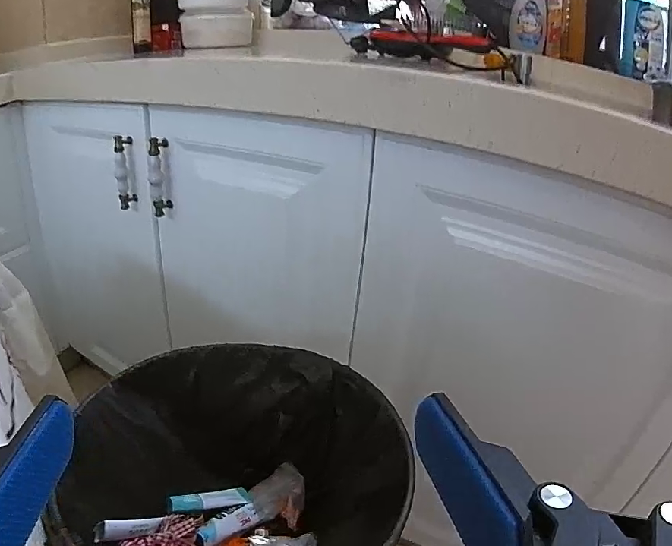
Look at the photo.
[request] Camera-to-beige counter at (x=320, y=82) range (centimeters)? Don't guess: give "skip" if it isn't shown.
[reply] 44.4
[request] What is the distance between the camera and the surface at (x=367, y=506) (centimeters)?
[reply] 34.7
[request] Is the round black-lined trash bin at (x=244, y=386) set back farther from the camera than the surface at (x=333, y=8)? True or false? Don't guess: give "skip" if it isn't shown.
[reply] False
